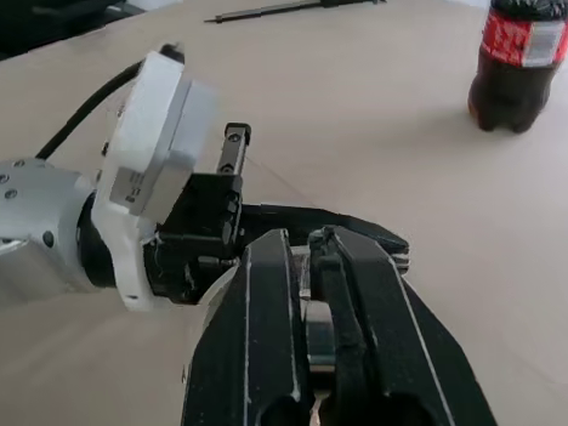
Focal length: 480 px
closest between the point at (90, 1) and the point at (54, 214): The point at (54, 214)
closest between the point at (293, 325) and the point at (504, 15): The point at (293, 325)
closest between the point at (532, 378) and the point at (511, 22): The point at (532, 378)
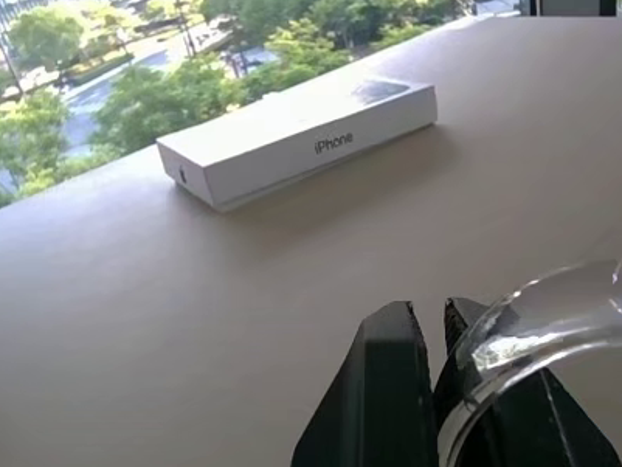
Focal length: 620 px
closest between the point at (362, 172) and the point at (241, 258): The point at (241, 258)
closest between the point at (466, 112) and the point at (503, 405): The point at (503, 405)
closest between the point at (486, 163) and the point at (528, 424): The point at (528, 424)
